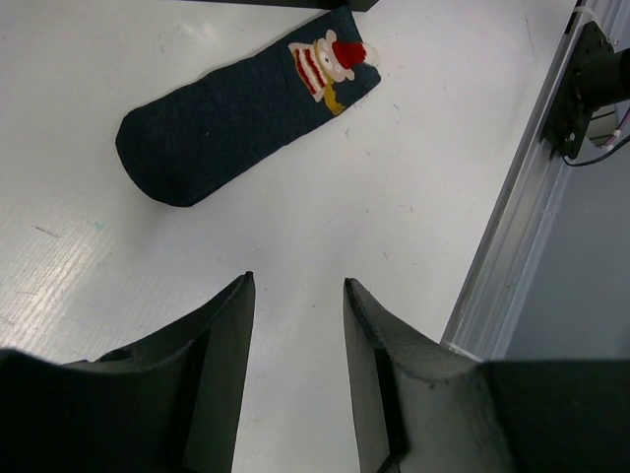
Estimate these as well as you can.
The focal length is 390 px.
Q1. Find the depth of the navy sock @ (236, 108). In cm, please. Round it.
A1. approximately 32 centimeters

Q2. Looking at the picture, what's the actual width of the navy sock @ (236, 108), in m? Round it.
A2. approximately 0.08 meters

